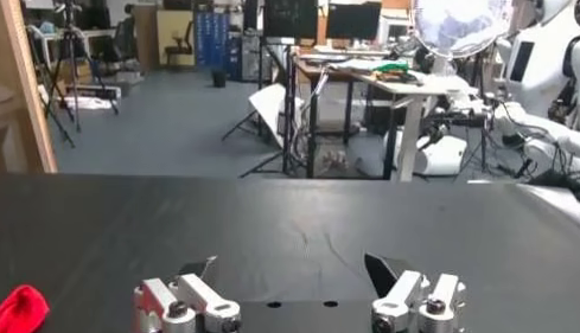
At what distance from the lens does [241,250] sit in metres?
0.432

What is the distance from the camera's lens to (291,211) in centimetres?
52.3

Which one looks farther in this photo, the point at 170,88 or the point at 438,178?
the point at 170,88

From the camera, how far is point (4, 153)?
113.0 cm

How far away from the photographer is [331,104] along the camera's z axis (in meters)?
3.935

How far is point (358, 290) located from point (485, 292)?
0.126 meters

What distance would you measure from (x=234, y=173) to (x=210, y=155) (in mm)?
426

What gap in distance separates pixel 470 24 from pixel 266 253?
1299 mm

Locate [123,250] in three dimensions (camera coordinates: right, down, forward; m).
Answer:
(-0.183, 0.093, 0.422)

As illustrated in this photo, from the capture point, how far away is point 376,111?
3923 millimetres

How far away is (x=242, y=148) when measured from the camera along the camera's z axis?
3.276m

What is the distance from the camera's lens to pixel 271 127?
3231 millimetres

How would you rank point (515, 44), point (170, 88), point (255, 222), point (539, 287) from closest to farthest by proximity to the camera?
1. point (539, 287)
2. point (255, 222)
3. point (515, 44)
4. point (170, 88)

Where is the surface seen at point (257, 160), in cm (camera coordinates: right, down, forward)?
(-25.2, -4.5, 303.8)

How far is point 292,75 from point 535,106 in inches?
51.24

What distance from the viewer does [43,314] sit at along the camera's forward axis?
0.318 metres

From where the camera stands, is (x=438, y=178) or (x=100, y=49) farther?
(x=100, y=49)

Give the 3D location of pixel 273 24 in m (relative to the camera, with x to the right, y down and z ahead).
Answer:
(-0.094, -0.781, 2.158)

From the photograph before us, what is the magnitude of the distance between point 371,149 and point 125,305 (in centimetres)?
312.2

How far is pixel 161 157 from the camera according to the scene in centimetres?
301.6

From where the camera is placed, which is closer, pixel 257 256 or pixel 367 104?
pixel 257 256

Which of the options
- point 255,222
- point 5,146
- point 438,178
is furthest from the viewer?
point 438,178

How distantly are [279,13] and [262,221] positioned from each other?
1856mm
